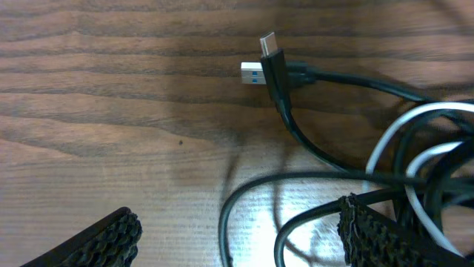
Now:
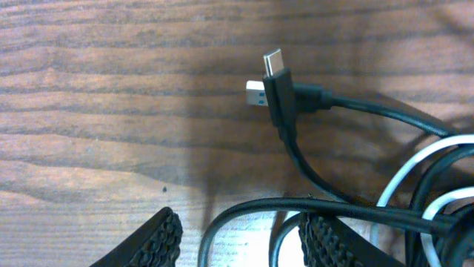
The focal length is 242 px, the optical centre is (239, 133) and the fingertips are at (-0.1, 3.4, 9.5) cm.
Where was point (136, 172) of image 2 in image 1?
[155, 127]
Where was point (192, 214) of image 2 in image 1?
[207, 164]
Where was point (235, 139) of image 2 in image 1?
[246, 95]
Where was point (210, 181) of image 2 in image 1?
[223, 134]
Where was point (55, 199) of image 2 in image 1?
[81, 153]
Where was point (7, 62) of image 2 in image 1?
[34, 26]
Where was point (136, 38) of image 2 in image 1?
[154, 3]
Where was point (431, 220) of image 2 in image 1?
[412, 178]
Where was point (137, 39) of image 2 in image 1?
[155, 3]
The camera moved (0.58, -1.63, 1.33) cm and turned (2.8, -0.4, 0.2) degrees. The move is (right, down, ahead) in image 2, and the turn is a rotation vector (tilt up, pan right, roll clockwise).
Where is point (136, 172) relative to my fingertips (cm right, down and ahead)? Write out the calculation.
In image 1: (155, 127)
Lens distortion: small
With the camera's turn undone = (155, 127) rotated by (-2.8, 0.4, -0.2) degrees = (157, 139)
Parallax in y = 139 - 172 = -33 px
Pixels from centre = 139 - 133 = 6 px
Depth = (focal length * move down - pixels from centre * move ahead) / parallax = (242 * (-1.63) - 6 * 1.33) / (-33) = (-394.46 - 7.98) / (-33) = -402.44 / (-33) = 12.2 cm
Right of the camera = (x - centre x) * depth / focal length = (136 - 239) * 12.2 / 242 = -5.2 cm
Down from the camera = (y - centre y) * depth / focal length = (172 - 133) * 12.2 / 242 = 2.0 cm
Offset = (right, down, depth) - fingertips = (-5.2, 2.0, 12.2) - (-0.1, 3.4, 9.5) = (-5.1, -1.4, 2.7) cm
Between the fingers? no
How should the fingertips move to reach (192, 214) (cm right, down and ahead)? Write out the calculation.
In image 1: (207, 164)
Lens distortion: small
With the camera's turn undone = (207, 164) rotated by (-2.8, 0.4, -0.2) degrees = (209, 176)
Parallax in y = 176 - 214 = -38 px
Pixels from centre = 176 - 133 = 43 px
Depth = (focal length * move down - pixels from centre * move ahead) / parallax = (242 * (-1.63) - 43 * 1.33) / (-38) = (-394.46 - 57.19) / (-38) = -451.65 / (-38) = 11.9 cm
Right of the camera = (x - centre x) * depth / focal length = (192 - 239) * 11.9 / 242 = -2.3 cm
Down from the camera = (y - centre y) * depth / focal length = (214 - 133) * 11.9 / 242 = 4.0 cm
Offset = (right, down, depth) - fingertips = (-2.3, 4.0, 11.9) - (-0.1, 3.4, 9.5) = (-2.2, 0.6, 2.4) cm
Between the fingers? no
